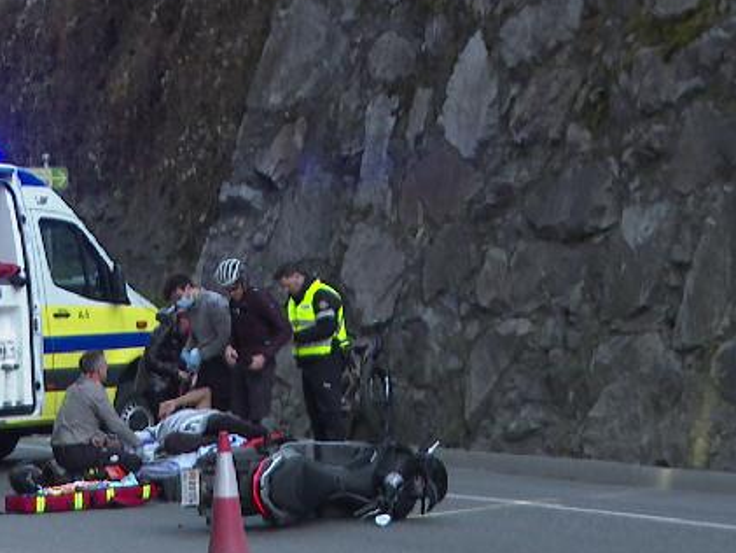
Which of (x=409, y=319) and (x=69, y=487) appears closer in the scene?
(x=69, y=487)

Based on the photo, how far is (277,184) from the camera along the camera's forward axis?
2430 cm

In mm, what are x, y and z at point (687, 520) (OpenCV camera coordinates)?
(2073, 1588, 14864)

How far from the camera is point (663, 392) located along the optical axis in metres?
18.6

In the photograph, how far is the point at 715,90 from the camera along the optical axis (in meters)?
18.8

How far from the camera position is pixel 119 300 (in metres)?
20.2

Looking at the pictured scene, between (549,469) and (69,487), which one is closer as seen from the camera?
(69,487)

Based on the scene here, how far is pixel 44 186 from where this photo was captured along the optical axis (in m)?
20.0

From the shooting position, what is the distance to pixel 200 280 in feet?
83.4

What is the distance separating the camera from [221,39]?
26609 millimetres

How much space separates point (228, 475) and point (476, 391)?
8.30 m

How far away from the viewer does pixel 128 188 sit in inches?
1092

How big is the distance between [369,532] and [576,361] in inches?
225

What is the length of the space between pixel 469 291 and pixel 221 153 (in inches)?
222

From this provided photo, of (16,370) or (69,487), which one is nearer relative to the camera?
(69,487)

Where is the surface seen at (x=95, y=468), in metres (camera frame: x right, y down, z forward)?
(-2.00, 1.40, 16.44)

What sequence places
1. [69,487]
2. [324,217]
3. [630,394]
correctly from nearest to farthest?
[69,487] → [630,394] → [324,217]

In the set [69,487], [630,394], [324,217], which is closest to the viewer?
[69,487]

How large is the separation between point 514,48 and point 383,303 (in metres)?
2.88

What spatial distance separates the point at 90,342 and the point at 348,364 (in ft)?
8.47

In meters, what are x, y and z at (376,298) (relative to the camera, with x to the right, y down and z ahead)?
(0.08, 0.22, 22.47)

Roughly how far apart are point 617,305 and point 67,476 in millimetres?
5340

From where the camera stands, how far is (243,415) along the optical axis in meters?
19.3
